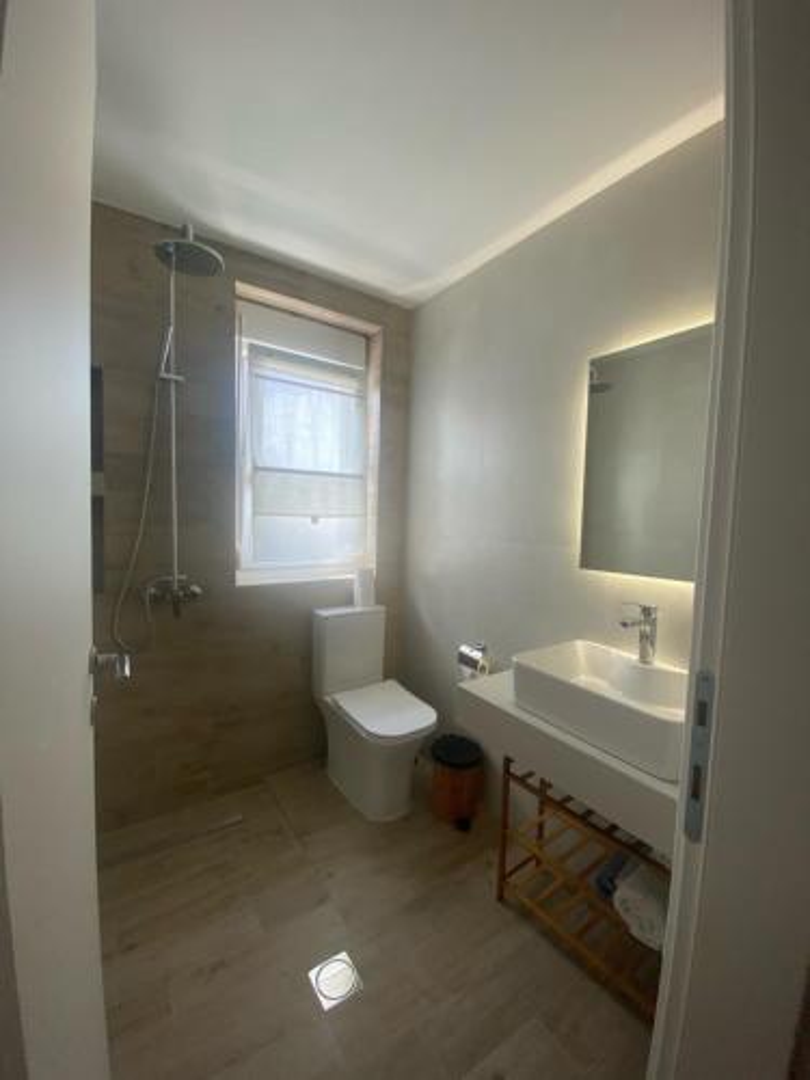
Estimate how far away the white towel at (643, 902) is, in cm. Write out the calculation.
Opposite edges: (643, 862), (636, 940)
Physical size ≈ 21.3 cm
Size in the image = √((643 − 636)² + (940 − 862)²) = 78 px
Focal length ≈ 420 px
Distance = focal length × physical size / size in the image = 420 × 21.3 / 78 = 114.7 cm
